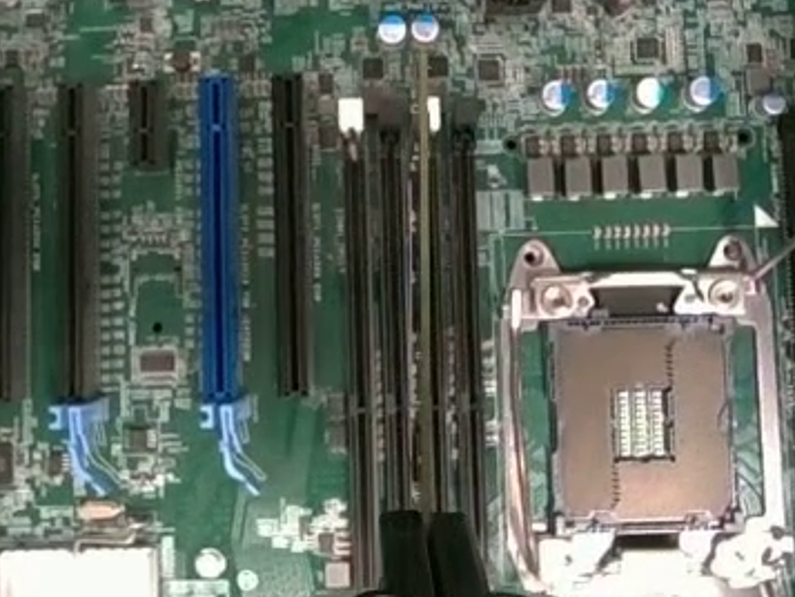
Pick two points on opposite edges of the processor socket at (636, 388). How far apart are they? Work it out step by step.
Physical size: about 7.7 cm
Edge pixels: (630, 267), (645, 547)
Size in pixels = sqrt((645 - 630)^2 + (547 - 267)^2) = 280 px
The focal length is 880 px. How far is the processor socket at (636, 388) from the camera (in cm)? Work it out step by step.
Depth = focal length * physical size / size in pixels = 880 * 7.7 / 280 = 24.2 cm
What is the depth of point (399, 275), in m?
0.246
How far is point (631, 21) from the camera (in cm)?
25.4
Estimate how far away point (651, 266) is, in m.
0.248
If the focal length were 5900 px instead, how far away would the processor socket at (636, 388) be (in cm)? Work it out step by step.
Depth = focal length * physical size / size in pixels = 5900 * 7.7 / 280 = 162.2 cm
